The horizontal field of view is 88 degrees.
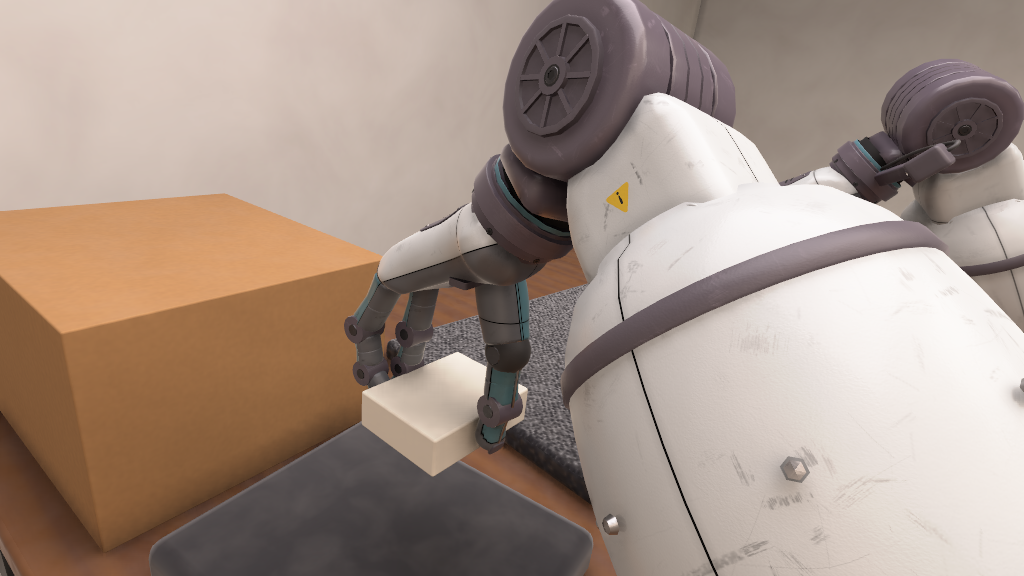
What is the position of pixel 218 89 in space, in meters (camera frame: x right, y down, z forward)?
(-0.678, -0.458, 1.228)

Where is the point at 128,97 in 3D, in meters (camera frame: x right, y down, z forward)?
(-0.789, -0.392, 1.094)

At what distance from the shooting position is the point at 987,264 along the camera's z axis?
1.489 feet

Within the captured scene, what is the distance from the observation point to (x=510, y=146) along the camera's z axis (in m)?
0.257

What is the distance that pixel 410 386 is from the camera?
0.404 metres

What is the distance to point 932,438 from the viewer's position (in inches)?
4.53

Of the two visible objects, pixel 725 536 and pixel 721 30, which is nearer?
pixel 725 536

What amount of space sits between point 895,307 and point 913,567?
58 mm

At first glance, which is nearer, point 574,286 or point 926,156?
point 926,156

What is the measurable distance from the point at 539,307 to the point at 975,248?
68.5 centimetres

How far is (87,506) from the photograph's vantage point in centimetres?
47.0

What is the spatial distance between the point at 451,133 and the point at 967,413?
1894 mm

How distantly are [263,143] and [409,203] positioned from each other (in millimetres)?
559

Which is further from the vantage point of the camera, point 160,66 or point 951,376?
point 160,66

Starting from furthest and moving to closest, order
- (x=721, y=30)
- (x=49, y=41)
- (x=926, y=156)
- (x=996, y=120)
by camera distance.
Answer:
(x=721, y=30) > (x=49, y=41) > (x=996, y=120) > (x=926, y=156)

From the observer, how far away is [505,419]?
36.0 cm

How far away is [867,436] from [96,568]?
596 mm

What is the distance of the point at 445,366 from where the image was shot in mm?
438

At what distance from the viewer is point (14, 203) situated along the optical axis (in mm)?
1001

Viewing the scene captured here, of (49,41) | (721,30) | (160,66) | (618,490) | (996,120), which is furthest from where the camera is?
(721,30)

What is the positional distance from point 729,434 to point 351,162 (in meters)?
1.603

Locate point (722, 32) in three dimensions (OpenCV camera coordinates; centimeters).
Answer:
(131.2, -159.3, 331.5)

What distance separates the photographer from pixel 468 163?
201.6 cm
